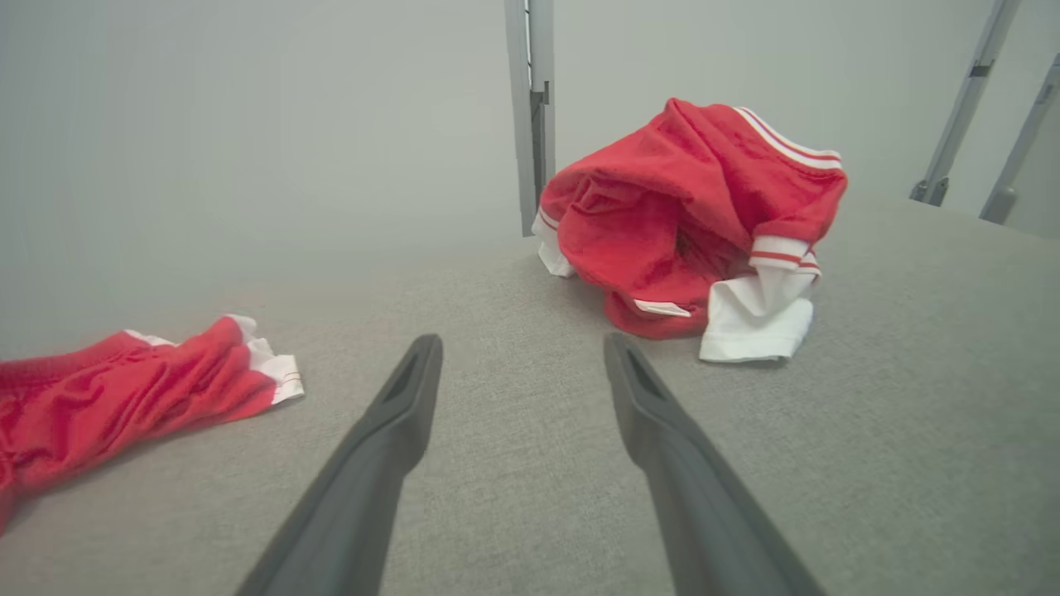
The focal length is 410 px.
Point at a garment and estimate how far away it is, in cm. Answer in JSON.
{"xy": [662, 223], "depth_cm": 25.2}
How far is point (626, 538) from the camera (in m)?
0.171
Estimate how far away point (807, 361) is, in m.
0.245
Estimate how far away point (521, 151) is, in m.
0.682
